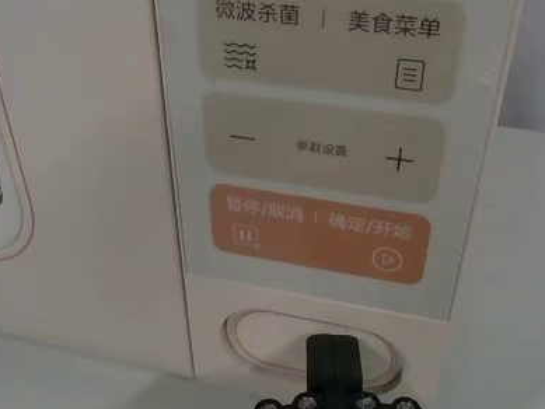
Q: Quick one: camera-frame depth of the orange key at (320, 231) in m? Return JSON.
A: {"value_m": 0.147}
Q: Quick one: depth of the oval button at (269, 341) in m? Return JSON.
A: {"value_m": 0.178}
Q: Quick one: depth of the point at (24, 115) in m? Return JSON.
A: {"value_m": 0.156}
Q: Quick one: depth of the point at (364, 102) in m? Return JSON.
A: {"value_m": 0.123}
